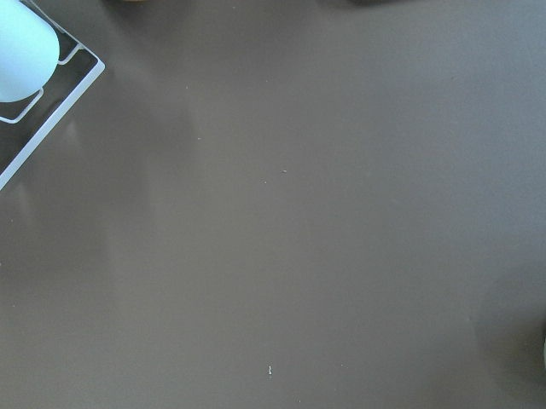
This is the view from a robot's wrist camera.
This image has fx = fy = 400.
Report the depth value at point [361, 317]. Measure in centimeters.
38.7 centimeters
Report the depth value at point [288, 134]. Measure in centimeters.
39.4 centimeters
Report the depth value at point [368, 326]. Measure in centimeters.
38.7 centimeters
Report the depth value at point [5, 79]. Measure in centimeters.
28.5 centimeters
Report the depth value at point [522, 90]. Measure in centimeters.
40.6 centimeters
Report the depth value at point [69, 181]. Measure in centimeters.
38.3 centimeters
